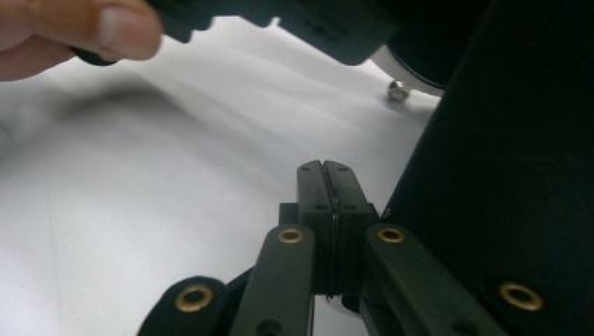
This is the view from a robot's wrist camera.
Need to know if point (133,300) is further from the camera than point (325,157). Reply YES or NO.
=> NO
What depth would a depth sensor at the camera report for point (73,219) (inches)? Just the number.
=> 5
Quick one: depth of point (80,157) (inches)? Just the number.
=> 6
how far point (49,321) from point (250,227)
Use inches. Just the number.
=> 3
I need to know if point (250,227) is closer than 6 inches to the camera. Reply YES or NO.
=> YES
